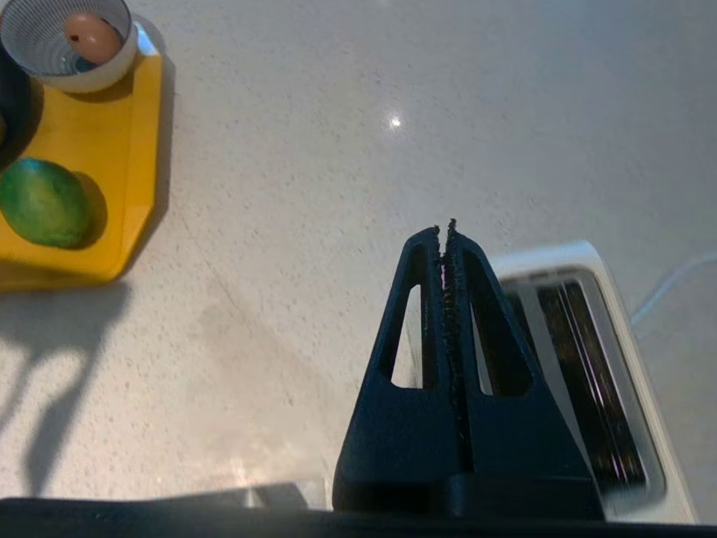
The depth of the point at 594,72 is 530 millimeters.
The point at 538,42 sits 543 millimeters from the camera.
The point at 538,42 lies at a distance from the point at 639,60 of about 121 millimeters.
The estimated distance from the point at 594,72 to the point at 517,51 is 92 millimeters.
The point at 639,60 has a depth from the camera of 536 millimeters.
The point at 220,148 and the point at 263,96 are 74 millimeters apart.
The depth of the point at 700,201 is 481 millimeters.
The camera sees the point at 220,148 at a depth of 506 millimeters.
